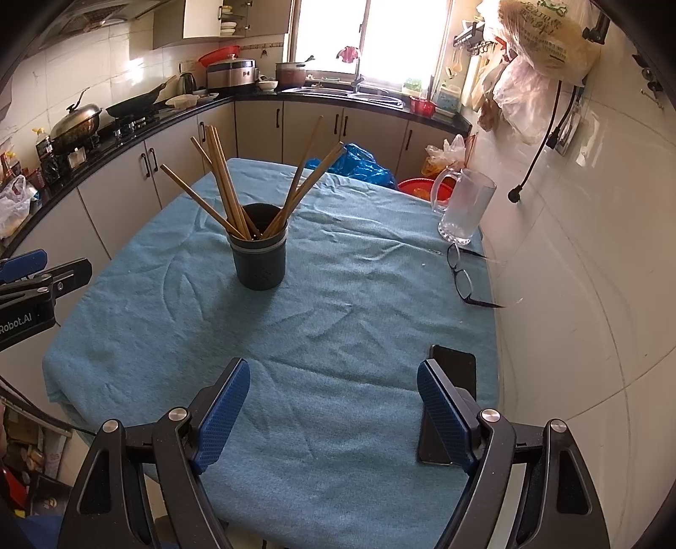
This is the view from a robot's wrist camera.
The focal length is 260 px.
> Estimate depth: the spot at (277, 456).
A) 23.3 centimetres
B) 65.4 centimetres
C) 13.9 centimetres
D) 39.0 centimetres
A
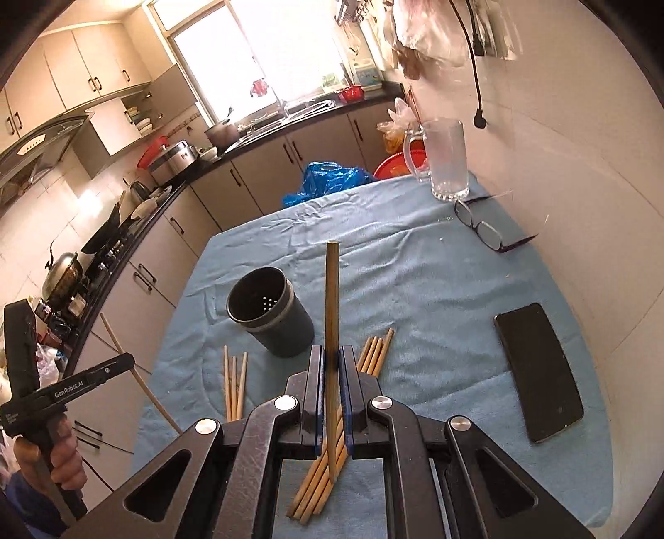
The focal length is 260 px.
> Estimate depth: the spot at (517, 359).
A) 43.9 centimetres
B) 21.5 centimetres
B
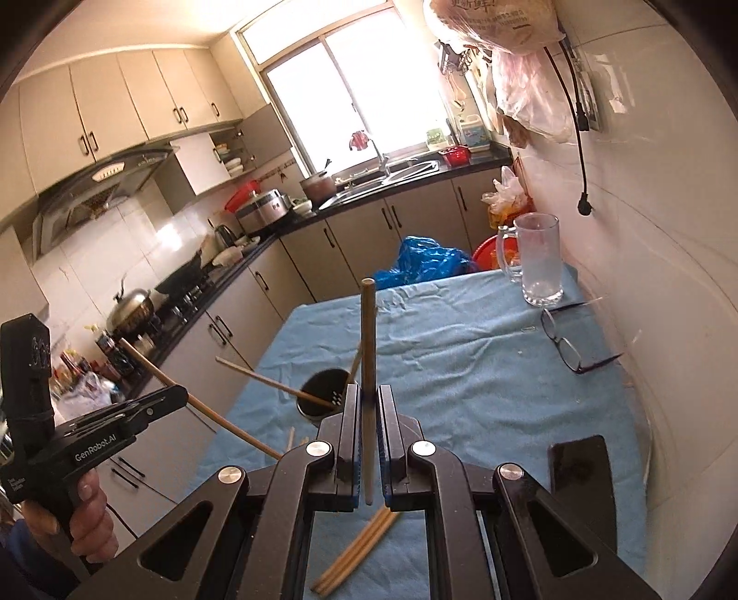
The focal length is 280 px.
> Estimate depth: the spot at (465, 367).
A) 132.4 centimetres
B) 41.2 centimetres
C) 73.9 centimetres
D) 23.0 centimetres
B
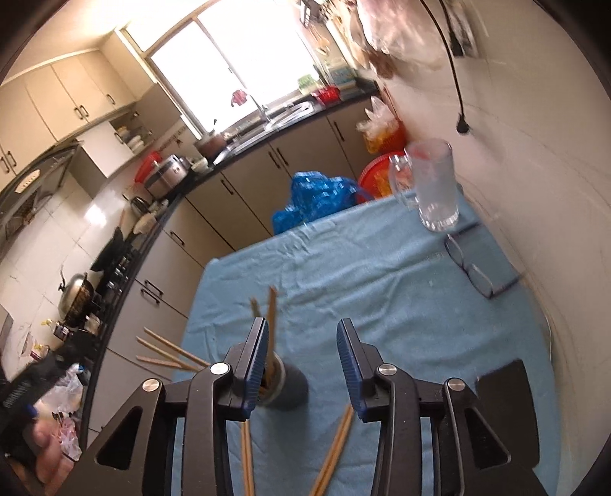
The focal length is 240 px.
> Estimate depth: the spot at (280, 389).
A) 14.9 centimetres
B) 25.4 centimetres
B
